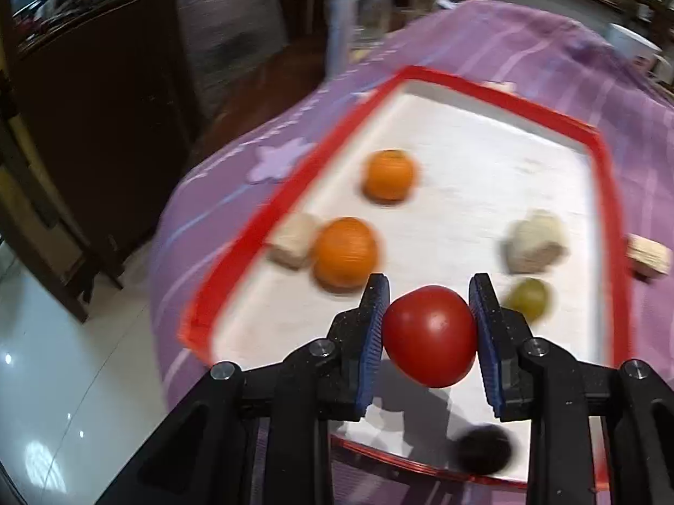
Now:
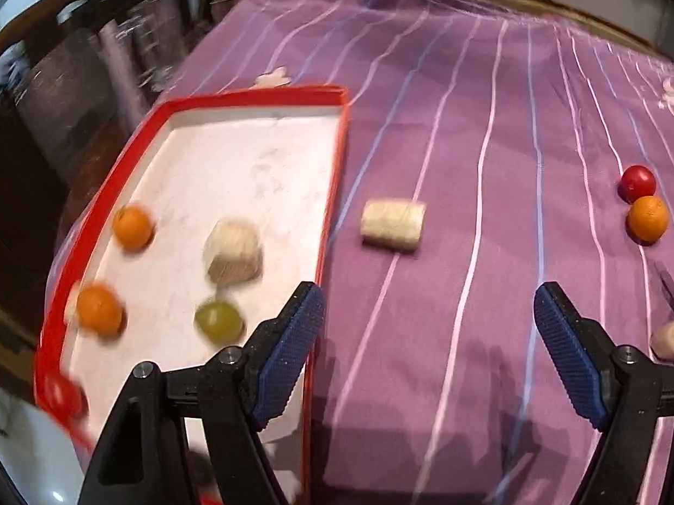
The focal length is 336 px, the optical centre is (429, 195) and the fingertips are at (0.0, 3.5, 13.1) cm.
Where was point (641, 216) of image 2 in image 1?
out of view
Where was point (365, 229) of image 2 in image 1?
[635, 256]
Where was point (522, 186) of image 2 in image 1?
out of view
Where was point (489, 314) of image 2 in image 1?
out of view
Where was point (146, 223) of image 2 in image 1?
[411, 179]
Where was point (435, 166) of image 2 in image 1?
[655, 221]
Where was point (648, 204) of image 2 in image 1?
out of view
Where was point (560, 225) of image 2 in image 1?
out of view
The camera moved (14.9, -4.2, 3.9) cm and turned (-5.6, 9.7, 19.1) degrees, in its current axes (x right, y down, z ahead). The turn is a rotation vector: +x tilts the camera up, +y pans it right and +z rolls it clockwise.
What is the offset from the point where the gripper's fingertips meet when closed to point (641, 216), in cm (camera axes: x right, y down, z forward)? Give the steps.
Match in image 1: out of view, so can't triangulate
Estimated depth ≈ 21.0 cm
Right of the camera ≈ 15.4 cm
Down from the camera ≈ 1.5 cm
From the fingertips = (right, down, depth) − fingertips = (15.4, 1.5, 21.0) − (0.0, 3.5, 13.1) = (15.4, -2.0, 7.9) cm
Between the fingers? no
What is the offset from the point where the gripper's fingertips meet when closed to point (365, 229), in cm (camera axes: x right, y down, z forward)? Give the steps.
Match in image 1: (635, 256)
Lens distortion: too large to triangulate
Estimated depth ≈ 19.1 cm
Right of the camera = (x − centre x) × depth ÷ focal length = (365 − 429) × 19.1 ÷ 336 = -3.6 cm
Down from the camera = (y − centre y) × depth ÷ focal length = (229 − 195) × 19.1 ÷ 336 = 1.9 cm
From the fingertips = (right, down, depth) − fingertips = (-3.6, 1.9, 19.1) − (0.0, 3.5, 13.1) = (-3.6, -1.6, 6.0) cm
Between the fingers? no
